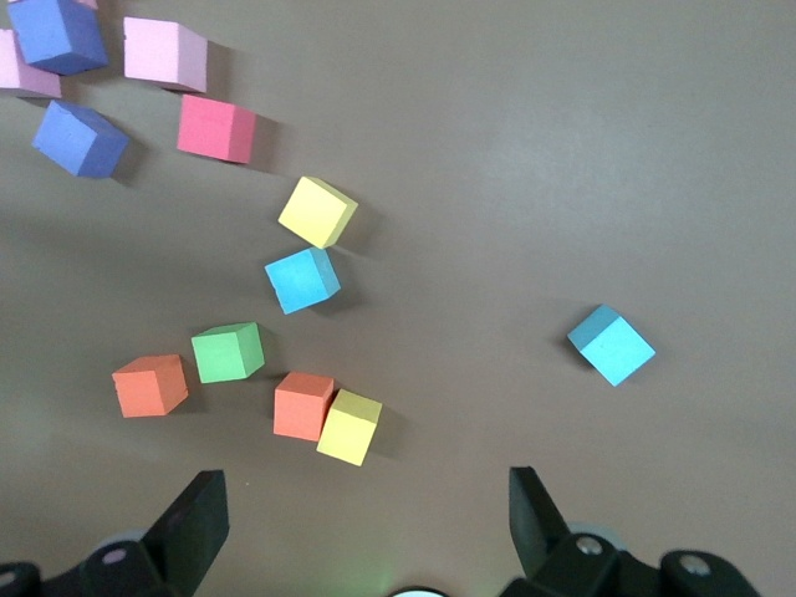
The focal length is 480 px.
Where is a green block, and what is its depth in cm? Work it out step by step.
Location: (228, 351)
Endpoints: (197, 360), (261, 346)
Size in pixels = sqrt((261 - 197)^2 + (360 - 346)^2) = 66 px
Physical size ≈ 8.0 cm
Distance from the camera = focal length * physical size / size in pixels = 480 * 8.0 / 66 = 58.2 cm
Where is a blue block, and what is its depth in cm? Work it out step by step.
Location: (302, 276)
Endpoints: (276, 290), (333, 267)
Size in pixels = sqrt((333 - 276)^2 + (290 - 267)^2) = 61 px
Physical size ≈ 7.2 cm
Distance from the camera = focal length * physical size / size in pixels = 480 * 7.2 / 61 = 56.7 cm
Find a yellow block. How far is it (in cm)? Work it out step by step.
Location: (352, 419)
Endpoints: (338, 458), (361, 395)
Size in pixels = sqrt((361 - 338)^2 + (458 - 395)^2) = 67 px
Physical size ≈ 8.3 cm
Distance from the camera = focal length * physical size / size in pixels = 480 * 8.3 / 67 = 59.5 cm
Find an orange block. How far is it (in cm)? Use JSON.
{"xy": [151, 384], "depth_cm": 60.1}
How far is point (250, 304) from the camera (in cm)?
63.1
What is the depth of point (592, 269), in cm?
57.1
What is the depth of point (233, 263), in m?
0.622
